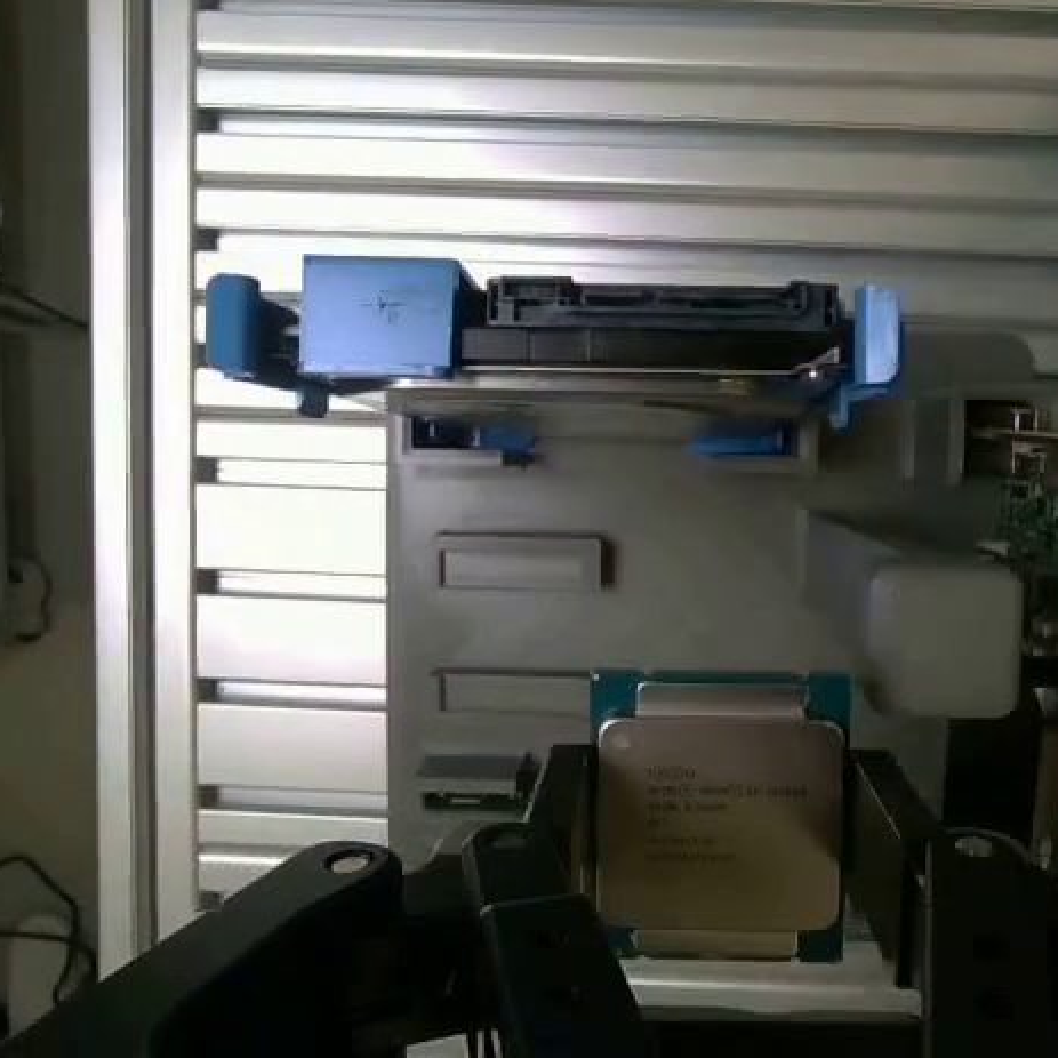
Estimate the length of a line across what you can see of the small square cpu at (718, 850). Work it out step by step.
Actual size ~ 4.2 cm
Edge pixels: (716, 956), (722, 675)
Size in the image = sqrt((722 - 716)**2 + (956 - 675)**2) = 281 px
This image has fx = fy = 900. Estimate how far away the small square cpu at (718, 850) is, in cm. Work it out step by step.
Depth = focal length * actual size / size in the image = 900 * 4.2 / 281 = 13.5 cm
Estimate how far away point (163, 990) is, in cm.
7.4
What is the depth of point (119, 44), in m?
0.302
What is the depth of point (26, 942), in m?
1.196
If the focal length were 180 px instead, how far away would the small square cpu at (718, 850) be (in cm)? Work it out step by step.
Depth = focal length * actual size / size in the image = 180 * 4.2 / 281 = 2.7 cm
